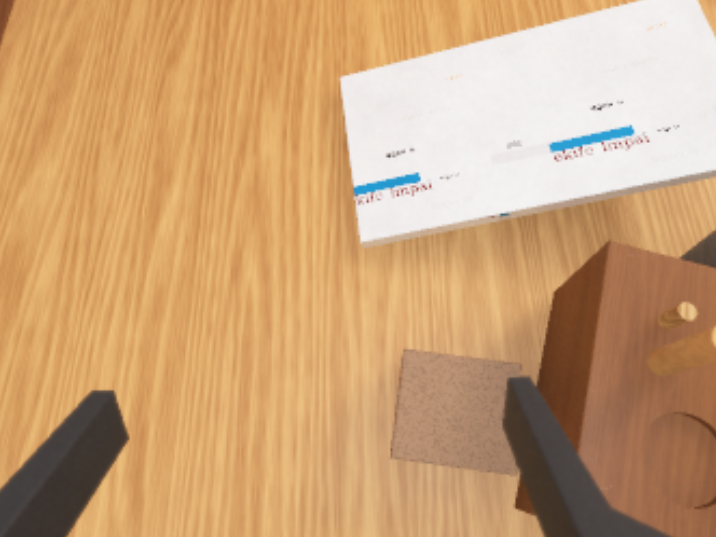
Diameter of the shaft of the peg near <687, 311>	0.8 cm
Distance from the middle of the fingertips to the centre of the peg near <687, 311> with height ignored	14.9 cm
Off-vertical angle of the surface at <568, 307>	0°
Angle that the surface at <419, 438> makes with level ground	0°
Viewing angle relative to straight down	22°
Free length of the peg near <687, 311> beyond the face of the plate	1.5 cm
